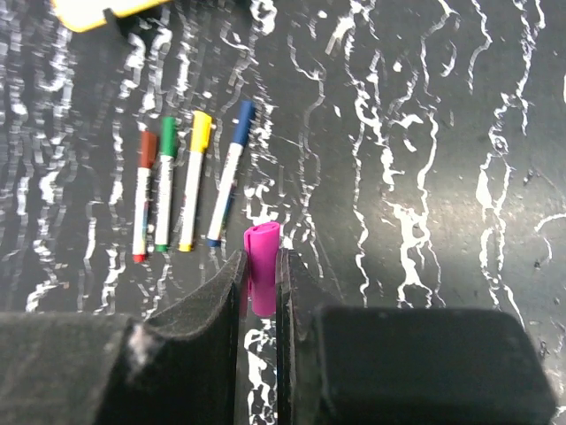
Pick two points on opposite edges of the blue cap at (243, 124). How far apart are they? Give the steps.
Actual size ≈ 4.2 cm
Endpoints: (239, 143), (250, 100)
Size in pixels = √((250 - 239)² + (143 - 100)²) = 44 px
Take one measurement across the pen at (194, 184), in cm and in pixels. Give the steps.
Actual size ≈ 13.8 cm
Endpoints: (186, 250), (203, 112)
Size in pixels = √((203 - 186)² + (250 - 112)²) = 139 px
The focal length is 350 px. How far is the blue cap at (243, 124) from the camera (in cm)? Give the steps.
Distance = focal length × actual size / size in pixels = 350 × 4.2 / 44 = 33.4 cm
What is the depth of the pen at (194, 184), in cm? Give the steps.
Distance = focal length × actual size / size in pixels = 350 × 13.8 / 139 = 34.7 cm
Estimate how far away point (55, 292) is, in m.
0.425
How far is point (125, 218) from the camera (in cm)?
39.0
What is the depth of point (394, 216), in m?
0.276
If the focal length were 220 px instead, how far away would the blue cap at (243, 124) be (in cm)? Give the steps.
Distance = focal length × actual size / size in pixels = 220 × 4.2 / 44 = 21.0 cm
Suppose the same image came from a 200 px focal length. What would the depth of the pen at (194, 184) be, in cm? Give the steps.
Distance = focal length × actual size / size in pixels = 200 × 13.8 / 139 = 19.9 cm
